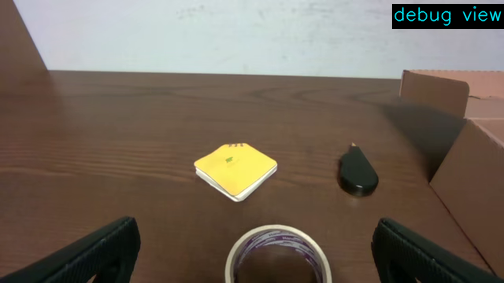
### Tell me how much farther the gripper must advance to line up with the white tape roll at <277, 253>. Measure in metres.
0.109 m

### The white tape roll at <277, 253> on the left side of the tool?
no

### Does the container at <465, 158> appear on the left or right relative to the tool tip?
right

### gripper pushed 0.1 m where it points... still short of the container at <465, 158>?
yes

